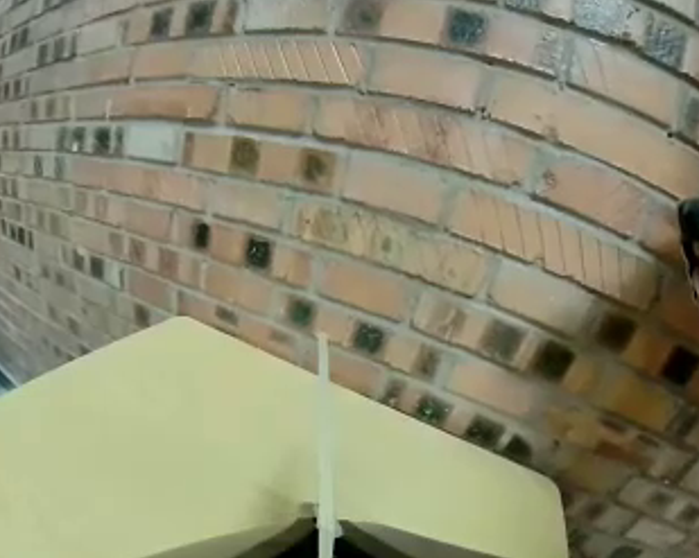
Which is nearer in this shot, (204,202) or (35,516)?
(35,516)

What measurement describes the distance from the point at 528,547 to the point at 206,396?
0.390m

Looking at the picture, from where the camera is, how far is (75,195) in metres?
0.546

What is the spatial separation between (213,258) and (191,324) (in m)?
0.112

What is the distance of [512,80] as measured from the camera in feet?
1.035

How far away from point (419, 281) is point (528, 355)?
0.153 m

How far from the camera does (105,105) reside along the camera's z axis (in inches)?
18.78

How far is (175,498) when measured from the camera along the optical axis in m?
0.220

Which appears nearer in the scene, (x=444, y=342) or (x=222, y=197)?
(x=444, y=342)

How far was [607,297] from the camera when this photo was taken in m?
0.325

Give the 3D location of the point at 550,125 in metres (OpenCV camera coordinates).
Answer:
(0.197, -0.158, 0.313)

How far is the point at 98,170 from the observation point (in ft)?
1.680

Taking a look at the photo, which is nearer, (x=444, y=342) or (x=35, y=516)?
(x=35, y=516)

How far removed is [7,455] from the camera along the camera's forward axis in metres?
0.189

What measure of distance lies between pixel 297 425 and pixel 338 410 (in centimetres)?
6.5

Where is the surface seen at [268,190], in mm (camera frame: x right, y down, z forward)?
(-100, -113, 425)

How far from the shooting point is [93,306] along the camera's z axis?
60.2 centimetres

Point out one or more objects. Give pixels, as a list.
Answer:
- card [320,434]
